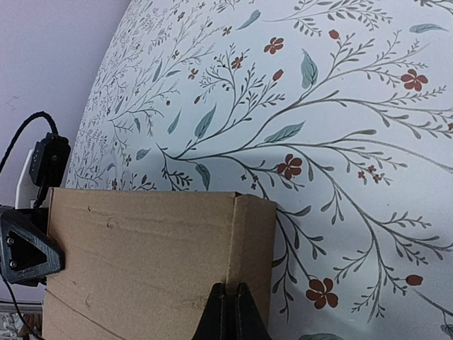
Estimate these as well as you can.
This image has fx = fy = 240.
Operator: left or right: which way must the cardboard seen at 148,254 shift to be centred horizontally in the frame?
Robot: Right.
Operator: right or left: which way should the white floral-printed table cover seen at 310,105 be moved, in this photo, to come into line with the gripper?
Robot: Left.
Operator: Advancing 0.04 m: do the gripper fingertips pass the cardboard seen at 148,254? (Y/N)
Robot: Y.
Operator: Starting from the cardboard seen at 148,254, which way in the image do you go to reach the white floral-printed table cover seen at 310,105: up or down?
Robot: Up.
